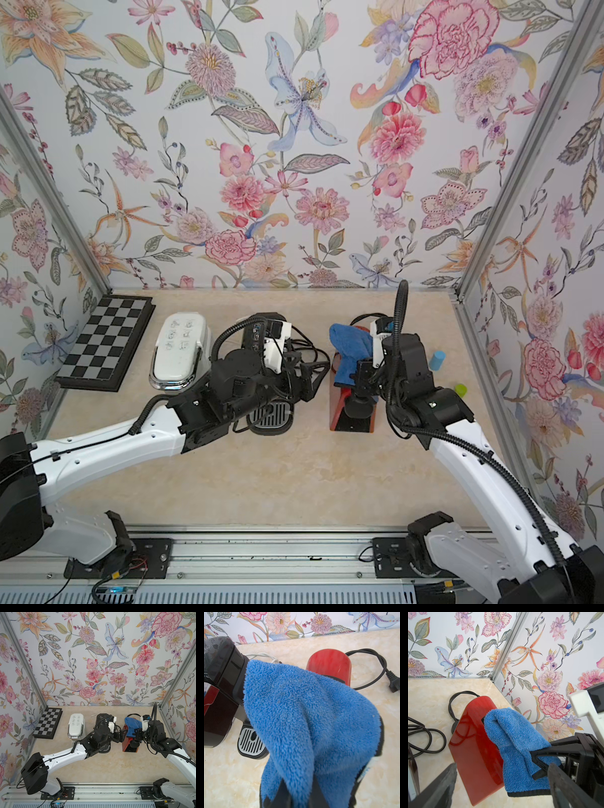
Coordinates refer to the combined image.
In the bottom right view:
(1) Please check if the fingers are aligned to the cloth at x=517, y=741 within 1.6 centimeters. Reply YES or NO.
Solution: NO.
